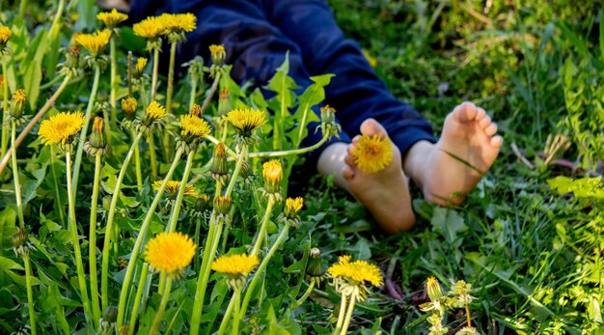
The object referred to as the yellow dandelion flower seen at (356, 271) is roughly 39 mm long.
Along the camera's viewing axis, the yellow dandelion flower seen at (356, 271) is 823 mm out.
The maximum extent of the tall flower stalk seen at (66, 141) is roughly 162 mm.
